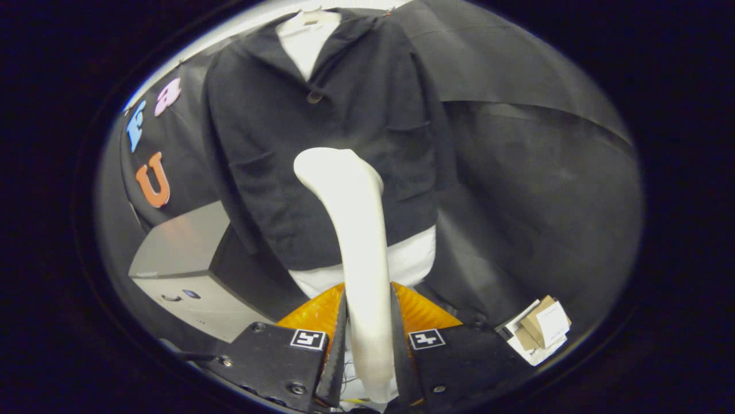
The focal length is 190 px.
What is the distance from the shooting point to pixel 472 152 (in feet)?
1.616

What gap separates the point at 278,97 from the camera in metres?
0.177

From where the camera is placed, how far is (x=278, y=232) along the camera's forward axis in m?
0.271

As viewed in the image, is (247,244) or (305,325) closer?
(305,325)

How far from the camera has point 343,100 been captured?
0.210 meters

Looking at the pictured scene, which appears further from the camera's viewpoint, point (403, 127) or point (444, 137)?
point (444, 137)

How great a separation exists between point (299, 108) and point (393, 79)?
15.1 centimetres

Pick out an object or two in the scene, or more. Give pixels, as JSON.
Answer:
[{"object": "light grey cabinet", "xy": [184, 258]}, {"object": "pale strip", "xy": [252, 22]}]

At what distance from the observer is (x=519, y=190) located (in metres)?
0.391

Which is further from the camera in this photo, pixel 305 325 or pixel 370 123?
pixel 370 123

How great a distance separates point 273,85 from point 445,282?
1132mm

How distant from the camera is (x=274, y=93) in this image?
0.563 ft

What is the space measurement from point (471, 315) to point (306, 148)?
3.705ft

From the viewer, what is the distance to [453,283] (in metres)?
0.852

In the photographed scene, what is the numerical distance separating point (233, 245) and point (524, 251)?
31.03 inches

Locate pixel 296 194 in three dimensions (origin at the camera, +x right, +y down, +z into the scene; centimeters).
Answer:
(-11.1, -2.7, 25.2)

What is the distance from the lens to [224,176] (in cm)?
23.3

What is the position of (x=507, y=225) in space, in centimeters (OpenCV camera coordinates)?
(44.1, 5.4, 48.7)
